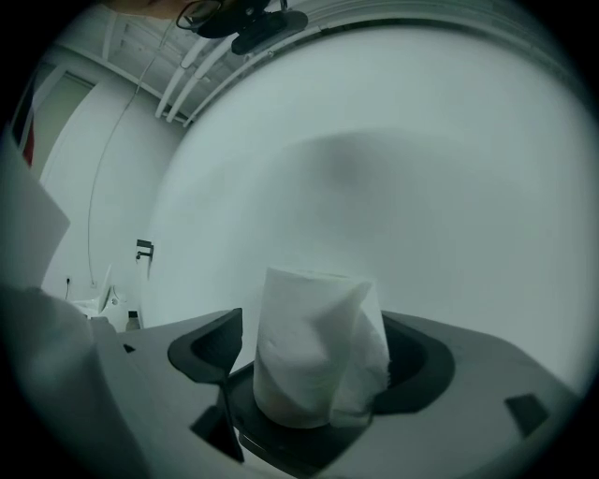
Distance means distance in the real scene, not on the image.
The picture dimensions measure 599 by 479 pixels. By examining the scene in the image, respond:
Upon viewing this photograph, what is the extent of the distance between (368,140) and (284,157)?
0.119 m

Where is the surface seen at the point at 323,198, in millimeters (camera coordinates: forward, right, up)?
(152, 26, 45)

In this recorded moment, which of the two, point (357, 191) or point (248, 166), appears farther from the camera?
point (248, 166)

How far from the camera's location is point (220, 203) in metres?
0.256

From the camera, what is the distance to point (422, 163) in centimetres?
10.7

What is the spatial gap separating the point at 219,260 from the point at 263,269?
10.7 centimetres

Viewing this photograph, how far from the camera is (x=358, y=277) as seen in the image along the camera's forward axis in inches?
4.74

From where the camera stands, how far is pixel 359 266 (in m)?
0.122

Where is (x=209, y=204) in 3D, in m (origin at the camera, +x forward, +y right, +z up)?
(0.280, -0.204, 0.077)

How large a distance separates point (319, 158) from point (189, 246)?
34.5 centimetres

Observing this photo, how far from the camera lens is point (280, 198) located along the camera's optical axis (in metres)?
0.182

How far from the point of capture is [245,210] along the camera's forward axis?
0.698ft

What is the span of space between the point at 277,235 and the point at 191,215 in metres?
0.310

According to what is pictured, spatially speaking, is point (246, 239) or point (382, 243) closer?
point (382, 243)

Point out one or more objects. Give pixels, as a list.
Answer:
- toilet paper roll (314,360)

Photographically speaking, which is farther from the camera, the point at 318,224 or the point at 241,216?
the point at 241,216

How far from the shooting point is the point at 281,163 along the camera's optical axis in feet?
0.641

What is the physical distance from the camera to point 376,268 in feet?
0.374
